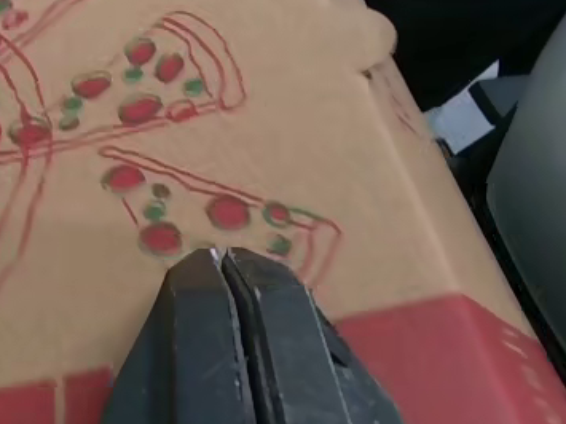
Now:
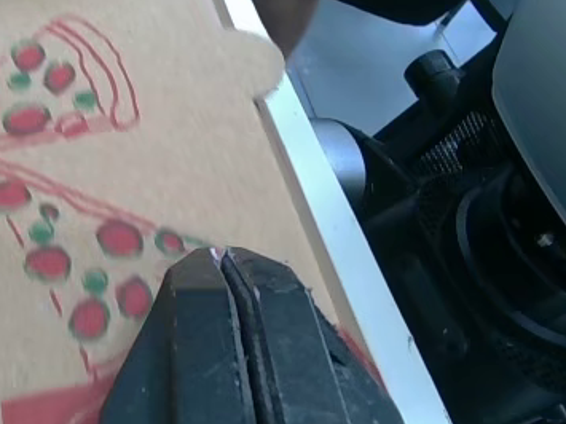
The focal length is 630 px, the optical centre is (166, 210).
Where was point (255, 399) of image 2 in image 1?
on the gripper
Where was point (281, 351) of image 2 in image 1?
on the gripper
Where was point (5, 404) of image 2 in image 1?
hidden
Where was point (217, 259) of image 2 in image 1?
on the gripper
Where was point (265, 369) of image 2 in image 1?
on the gripper
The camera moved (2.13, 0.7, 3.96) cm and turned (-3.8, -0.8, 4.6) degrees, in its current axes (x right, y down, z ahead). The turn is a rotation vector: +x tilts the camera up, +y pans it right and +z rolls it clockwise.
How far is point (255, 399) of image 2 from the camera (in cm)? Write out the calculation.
In image 1: it moves with the camera, so can't triangulate
Estimated depth ≈ 6.3 cm
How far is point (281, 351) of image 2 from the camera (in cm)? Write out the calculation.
In image 1: it moves with the camera, so can't triangulate
Estimated depth ≈ 6.6 cm
